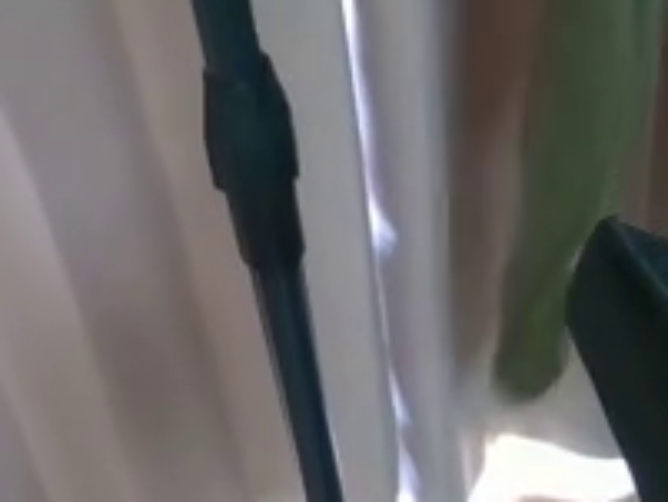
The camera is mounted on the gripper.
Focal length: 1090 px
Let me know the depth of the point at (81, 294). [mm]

Around 756 mm.

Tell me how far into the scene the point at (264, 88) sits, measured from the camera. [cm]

Around 36.9 cm.

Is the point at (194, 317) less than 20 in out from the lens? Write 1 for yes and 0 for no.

0

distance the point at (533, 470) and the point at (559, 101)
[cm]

Around 63.1 cm.

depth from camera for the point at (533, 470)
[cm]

Around 121.1 cm.

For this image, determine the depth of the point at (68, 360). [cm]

Around 80.9 cm.

